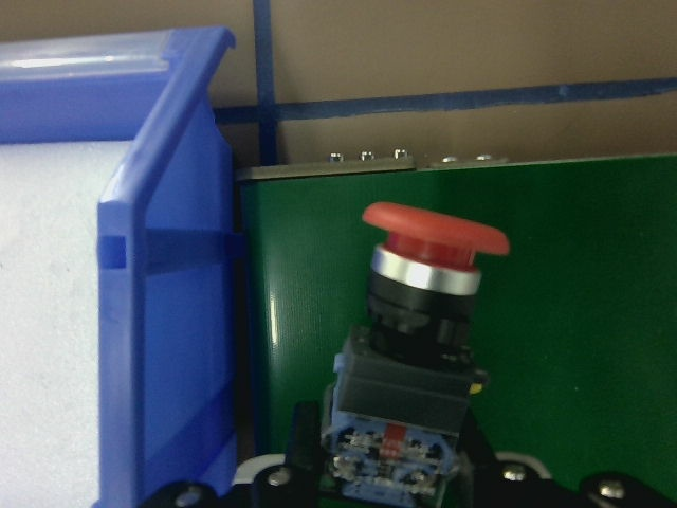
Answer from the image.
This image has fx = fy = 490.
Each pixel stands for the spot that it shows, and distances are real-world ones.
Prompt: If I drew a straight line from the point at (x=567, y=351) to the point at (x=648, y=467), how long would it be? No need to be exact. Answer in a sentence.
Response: I'd say 57 millimeters.

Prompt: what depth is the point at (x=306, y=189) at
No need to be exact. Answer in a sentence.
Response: It's 210 millimeters away.

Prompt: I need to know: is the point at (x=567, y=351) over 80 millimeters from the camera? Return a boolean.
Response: true

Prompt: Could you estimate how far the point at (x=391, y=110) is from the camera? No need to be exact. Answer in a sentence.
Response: I'd estimate 275 millimeters.

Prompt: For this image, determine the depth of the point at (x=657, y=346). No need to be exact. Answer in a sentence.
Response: It's 198 millimeters away.

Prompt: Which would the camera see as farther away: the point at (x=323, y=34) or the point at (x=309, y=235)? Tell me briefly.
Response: Farther: the point at (x=323, y=34)

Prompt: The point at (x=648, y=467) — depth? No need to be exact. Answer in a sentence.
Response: I'd estimate 199 millimeters.

